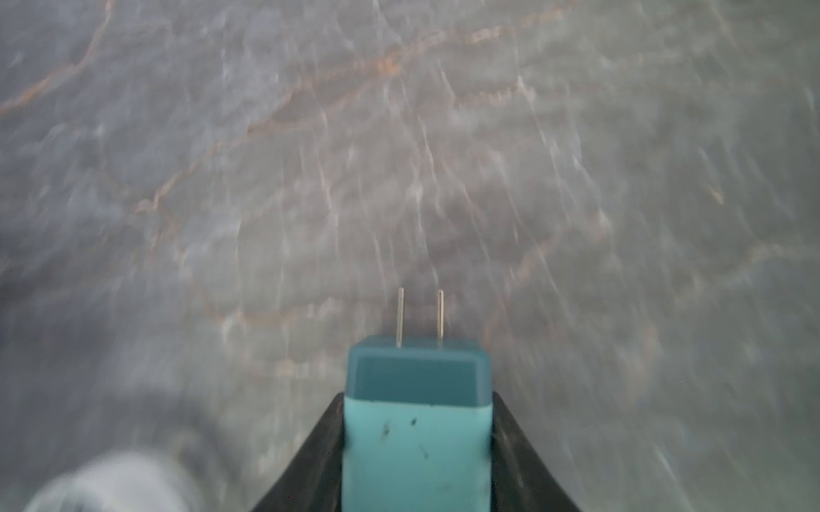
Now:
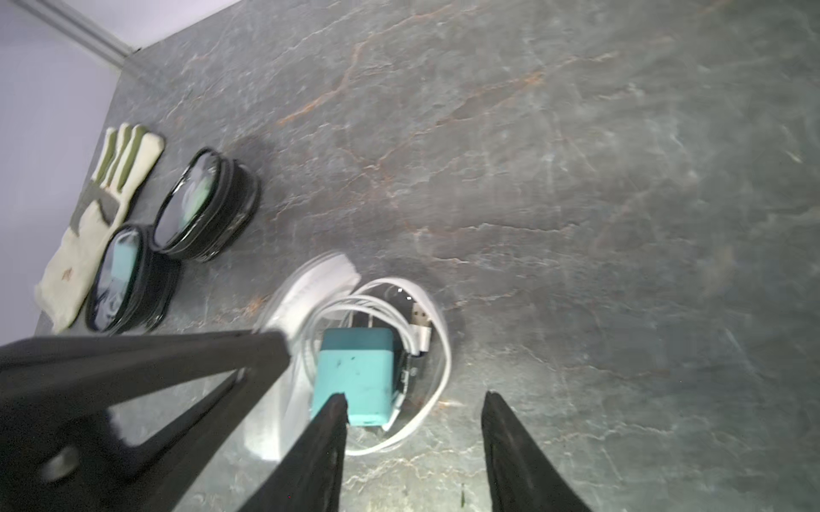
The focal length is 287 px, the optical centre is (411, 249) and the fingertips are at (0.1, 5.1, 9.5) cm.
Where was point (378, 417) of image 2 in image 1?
out of view
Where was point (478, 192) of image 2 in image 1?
[317, 248]
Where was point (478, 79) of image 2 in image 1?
[308, 60]
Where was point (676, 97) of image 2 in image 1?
[576, 103]
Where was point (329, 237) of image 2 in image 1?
[76, 335]
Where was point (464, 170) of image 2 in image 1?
[294, 212]
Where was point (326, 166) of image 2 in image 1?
[67, 203]
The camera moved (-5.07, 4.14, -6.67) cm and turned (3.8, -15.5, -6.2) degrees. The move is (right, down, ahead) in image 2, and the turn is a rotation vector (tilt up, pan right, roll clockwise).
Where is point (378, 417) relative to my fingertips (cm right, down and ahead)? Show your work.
Same point in image 1: out of view, so can't triangulate
Depth by eye ≈ 13.8 cm
Right of the camera ≈ -1.6 cm
Down from the camera ≈ 7.6 cm
From the fingertips = (right, down, depth) - fingertips = (-1.6, 7.6, 13.8) - (0.1, 5.1, 9.5) = (-1.7, 2.5, 4.3) cm
If I closed now, would that point be between the fingertips? no
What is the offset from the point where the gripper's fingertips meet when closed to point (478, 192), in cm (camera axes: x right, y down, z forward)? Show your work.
Same point in image 1: (317, 248)
Lens distortion: small
With the camera's turn undone = (317, 248) rotated by (-3.8, 15.5, 6.2) degrees = (397, 261)
Disparity in x = 397 - 478 = -81 px
Pixels from centre = 397 - 411 = -14 px
Depth = (focal length · move right - pixels from centre · move ahead) / disparity = (287 · (-5.07) - (-14) · (-6.67)) / (-81) = (-1455.09 - 93.38) / (-81) = -1548.47 / (-81) = 19.1 cm
Right of the camera ≈ 4.4 cm
Down from the camera ≈ -3.5 cm
From the fingertips = (right, down, depth) - fingertips = (4.4, -3.5, 19.1) - (0.1, 5.1, 9.5) = (4.3, -8.6, 9.6) cm
If I closed now, would that point be between the fingertips? no
